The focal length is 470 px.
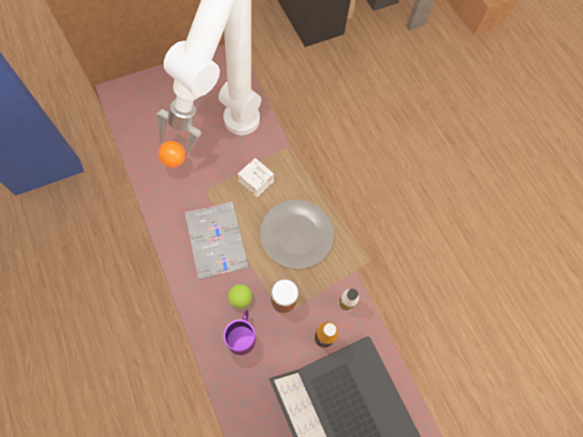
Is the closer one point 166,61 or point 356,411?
point 166,61

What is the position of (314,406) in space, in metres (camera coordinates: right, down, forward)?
(0.063, 0.507, 1.277)

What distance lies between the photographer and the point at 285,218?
4.892ft

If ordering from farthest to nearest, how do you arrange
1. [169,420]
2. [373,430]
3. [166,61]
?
[169,420]
[373,430]
[166,61]

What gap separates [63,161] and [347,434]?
1.821 metres

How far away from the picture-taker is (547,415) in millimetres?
2071

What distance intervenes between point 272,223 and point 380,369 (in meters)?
0.530

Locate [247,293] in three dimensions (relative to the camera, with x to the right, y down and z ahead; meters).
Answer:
(-0.125, 0.212, 1.340)

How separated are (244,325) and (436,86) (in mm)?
2001

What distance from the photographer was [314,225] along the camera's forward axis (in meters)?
1.486

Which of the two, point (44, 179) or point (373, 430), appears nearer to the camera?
point (373, 430)

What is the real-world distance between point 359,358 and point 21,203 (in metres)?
1.888

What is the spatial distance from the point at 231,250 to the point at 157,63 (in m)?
0.760

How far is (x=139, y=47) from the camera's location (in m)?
1.595

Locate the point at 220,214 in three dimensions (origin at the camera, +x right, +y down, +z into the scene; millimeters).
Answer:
(-221, -13, 1481)

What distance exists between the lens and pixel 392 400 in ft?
4.239

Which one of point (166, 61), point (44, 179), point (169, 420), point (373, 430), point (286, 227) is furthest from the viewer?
point (44, 179)

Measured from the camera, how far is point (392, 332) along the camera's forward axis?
2179mm

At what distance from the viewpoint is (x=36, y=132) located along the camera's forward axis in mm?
2036

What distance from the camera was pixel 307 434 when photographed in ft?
3.716

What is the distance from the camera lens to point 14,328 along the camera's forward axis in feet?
6.934

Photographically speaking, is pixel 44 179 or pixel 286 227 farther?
pixel 44 179

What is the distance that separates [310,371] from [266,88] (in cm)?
179.4
